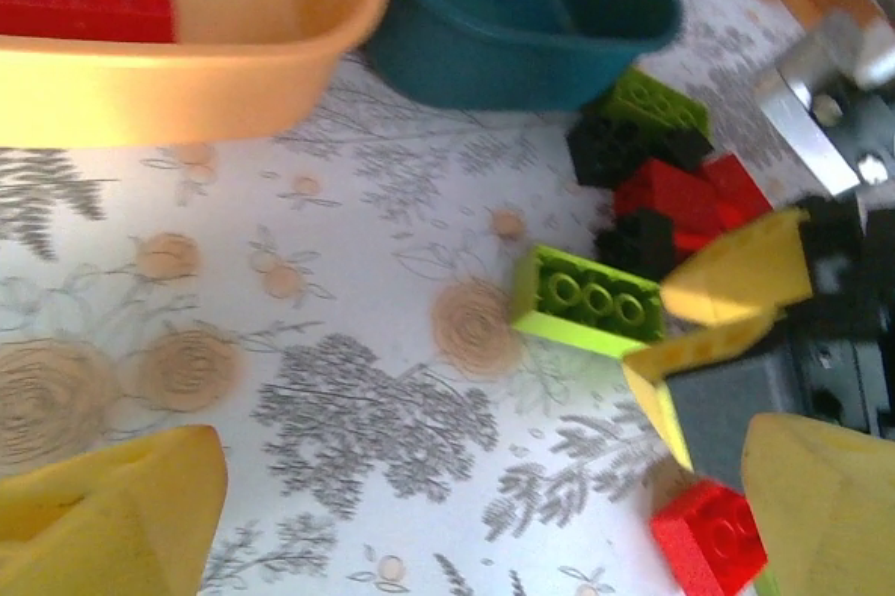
what's the forward distance to the red lego at <705, 534> from the fingertips along the gripper's axis
In inches, please. Answer: 2.9 in
Where do I need to move, side to side and up and down, to be pointing at the dark teal tray at <458, 44>? In inches, please. Answer: 0.3 in left / 1.5 in up
Sideways adjustment for the red lego at <705, 534>? In inches, please. Answer: 3.3 in right
How far should the end effector advance along its axis to be level with the green brick at <572, 301>? In inches, please. Answer: 5.2 in
